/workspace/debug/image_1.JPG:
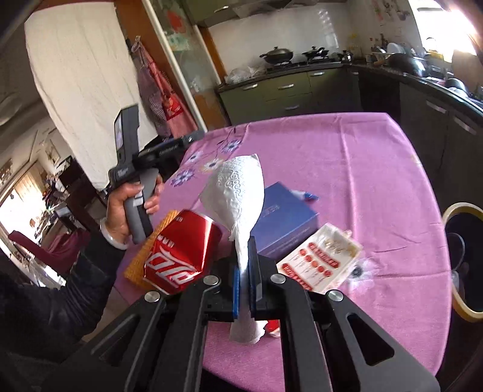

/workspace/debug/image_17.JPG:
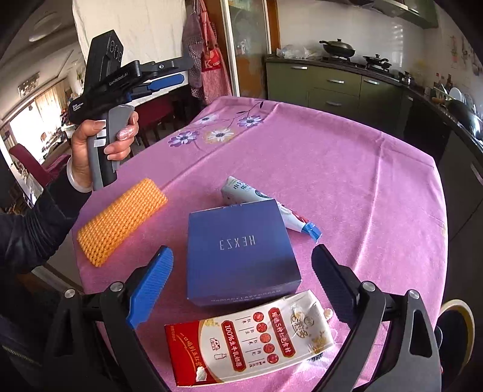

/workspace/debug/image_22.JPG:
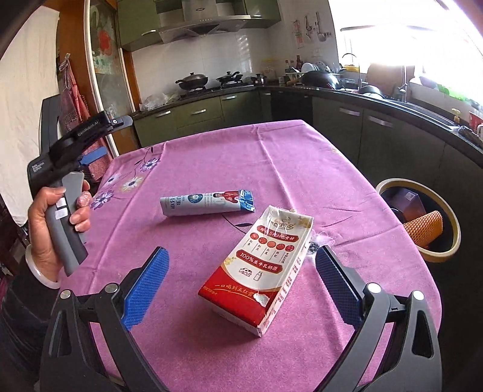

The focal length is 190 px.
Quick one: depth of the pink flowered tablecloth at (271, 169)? 322 mm
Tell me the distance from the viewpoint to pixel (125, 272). 180 mm
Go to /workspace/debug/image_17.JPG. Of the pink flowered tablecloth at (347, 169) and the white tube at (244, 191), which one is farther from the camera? the pink flowered tablecloth
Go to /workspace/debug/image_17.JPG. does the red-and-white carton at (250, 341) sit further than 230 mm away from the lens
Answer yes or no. no
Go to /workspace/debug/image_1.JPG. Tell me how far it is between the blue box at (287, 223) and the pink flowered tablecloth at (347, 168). 188 mm
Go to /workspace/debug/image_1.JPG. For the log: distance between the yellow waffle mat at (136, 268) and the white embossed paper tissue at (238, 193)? 220 mm
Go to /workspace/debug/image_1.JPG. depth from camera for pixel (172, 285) 169 mm
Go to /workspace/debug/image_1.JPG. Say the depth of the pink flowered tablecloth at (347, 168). 274 mm
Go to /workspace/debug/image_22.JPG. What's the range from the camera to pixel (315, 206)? 227 mm
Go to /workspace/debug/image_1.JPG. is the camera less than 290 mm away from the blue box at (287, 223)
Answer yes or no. yes
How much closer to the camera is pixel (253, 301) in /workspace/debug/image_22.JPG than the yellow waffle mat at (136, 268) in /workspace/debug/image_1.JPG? 123 mm
